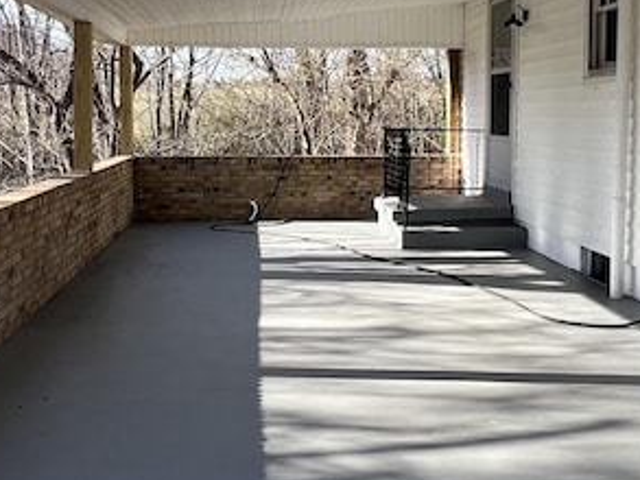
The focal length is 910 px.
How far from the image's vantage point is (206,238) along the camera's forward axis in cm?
1060

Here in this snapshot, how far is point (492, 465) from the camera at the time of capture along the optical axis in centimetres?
368

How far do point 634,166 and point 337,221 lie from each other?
6319mm

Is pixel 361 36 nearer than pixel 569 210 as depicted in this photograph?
No

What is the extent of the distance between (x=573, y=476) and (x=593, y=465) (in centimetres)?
15

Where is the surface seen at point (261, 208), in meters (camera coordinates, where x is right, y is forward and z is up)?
(-0.82, 12.70, 0.45)

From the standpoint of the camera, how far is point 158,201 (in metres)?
12.5

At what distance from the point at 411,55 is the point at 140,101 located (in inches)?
247

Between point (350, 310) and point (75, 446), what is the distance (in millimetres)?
2927

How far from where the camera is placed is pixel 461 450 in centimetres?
385

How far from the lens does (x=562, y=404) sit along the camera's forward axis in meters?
4.44

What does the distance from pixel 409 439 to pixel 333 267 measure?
4.58 metres

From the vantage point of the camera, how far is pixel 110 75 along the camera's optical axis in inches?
728

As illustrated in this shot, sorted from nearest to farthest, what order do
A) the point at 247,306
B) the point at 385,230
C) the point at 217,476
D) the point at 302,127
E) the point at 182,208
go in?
the point at 217,476 → the point at 247,306 → the point at 385,230 → the point at 182,208 → the point at 302,127

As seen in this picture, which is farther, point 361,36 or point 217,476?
point 361,36

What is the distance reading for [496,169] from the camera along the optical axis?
10.7 metres

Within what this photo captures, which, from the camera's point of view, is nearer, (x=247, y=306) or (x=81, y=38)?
(x=247, y=306)

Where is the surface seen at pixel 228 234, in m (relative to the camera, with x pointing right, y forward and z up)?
(-1.09, 10.99, 0.08)

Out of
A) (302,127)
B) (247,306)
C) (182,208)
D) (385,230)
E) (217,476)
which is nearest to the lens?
(217,476)

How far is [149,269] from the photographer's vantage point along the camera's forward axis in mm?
8415

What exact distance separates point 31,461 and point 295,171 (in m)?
9.26

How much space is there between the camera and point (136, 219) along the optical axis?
1244 cm

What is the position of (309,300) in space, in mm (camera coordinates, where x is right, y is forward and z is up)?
(-79, 6976, -448)
